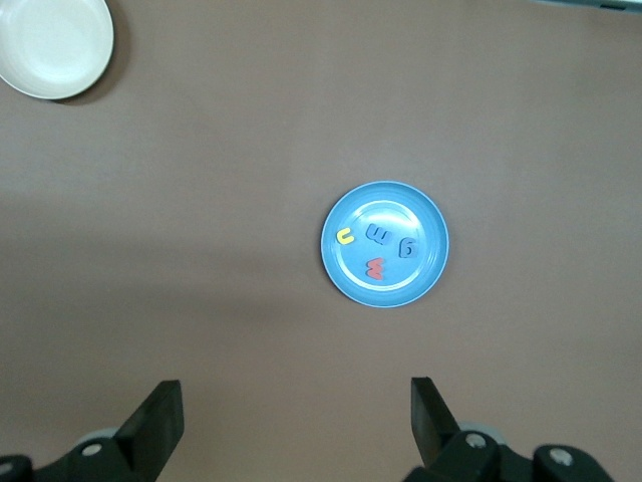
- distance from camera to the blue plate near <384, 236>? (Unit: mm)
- roughly 617 mm
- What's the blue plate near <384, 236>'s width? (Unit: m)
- roughly 0.197 m
